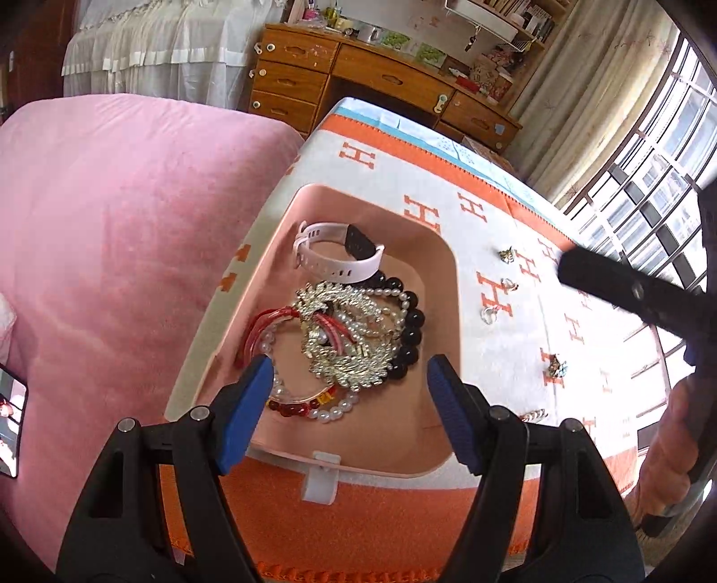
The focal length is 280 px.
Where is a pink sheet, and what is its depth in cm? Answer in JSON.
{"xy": [130, 201], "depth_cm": 32.8}
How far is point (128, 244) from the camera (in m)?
0.293
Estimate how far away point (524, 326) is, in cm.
25.5
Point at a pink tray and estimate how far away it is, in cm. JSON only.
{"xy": [392, 434], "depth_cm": 15.5}
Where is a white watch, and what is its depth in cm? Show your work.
Position in the image: (330, 270)
Endpoints: (294, 241), (379, 263)
Span in pixels = √((379 - 294)² + (263 - 241)²) = 88 px
Actual span ≈ 5.9 cm
Distance = focal length × actual span / span in pixels = 280 × 5.9 / 88 = 18.8 cm
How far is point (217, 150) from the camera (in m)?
0.448
